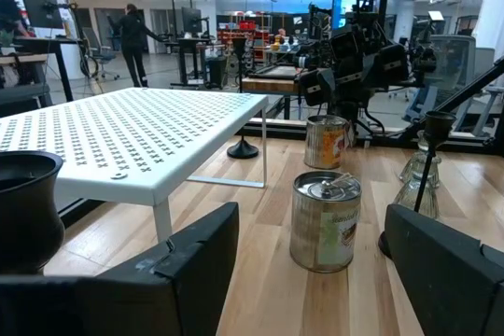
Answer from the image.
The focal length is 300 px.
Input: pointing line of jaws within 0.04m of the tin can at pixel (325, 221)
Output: no
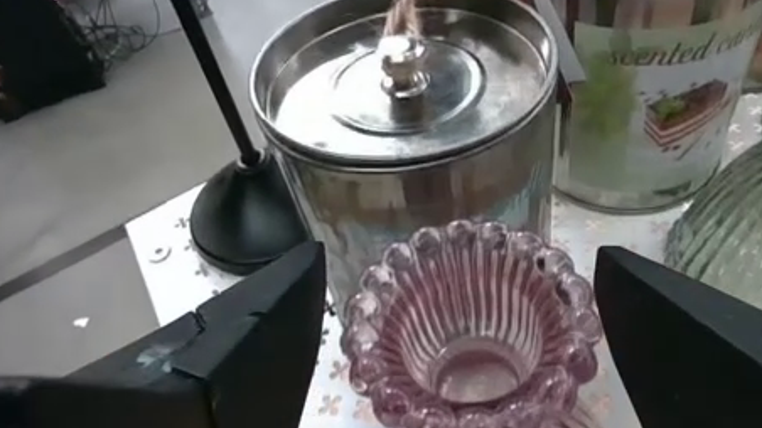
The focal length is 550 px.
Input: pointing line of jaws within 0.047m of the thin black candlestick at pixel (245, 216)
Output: no
